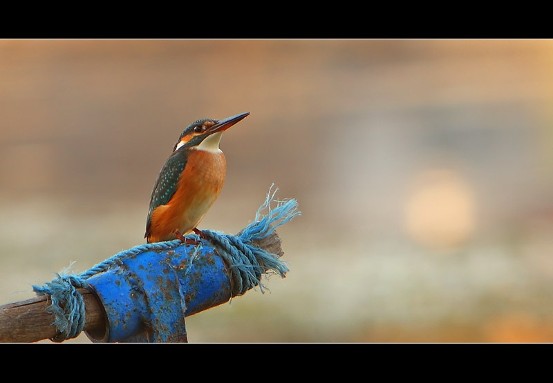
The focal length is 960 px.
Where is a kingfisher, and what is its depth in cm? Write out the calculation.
Pixel: (189, 181)
Edge pixels: (159, 241), (218, 120)
Apparent size = sqrt((218 - 159)^2 + (241 - 120)^2) = 135 px
True size: about 13.7 cm
Distance from the camera = focal length * true size / apparent size = 960 * 13.7 / 135 = 97.4 cm
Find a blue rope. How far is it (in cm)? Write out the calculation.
Pixel: (225, 244)
Edge pixels: (47, 308), (300, 213)
Apparent size = sqrt((300 - 47)^2 + (308 - 213)^2) = 270 px
True size: about 23.3 cm
Distance from the camera = focal length * true size / apparent size = 960 * 23.3 / 270 = 82.8 cm
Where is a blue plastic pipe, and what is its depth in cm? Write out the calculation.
Pixel: (159, 292)
Edge pixels: (86, 332), (227, 268)
Apparent size = sqrt((227 - 86)^2 + (332 - 268)^2) = 155 px
True size: about 12.8 cm
Distance from the camera = focal length * true size / apparent size = 960 * 12.8 / 155 = 79.3 cm
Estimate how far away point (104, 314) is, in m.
0.779
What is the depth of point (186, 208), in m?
0.955
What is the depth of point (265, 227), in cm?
85.4
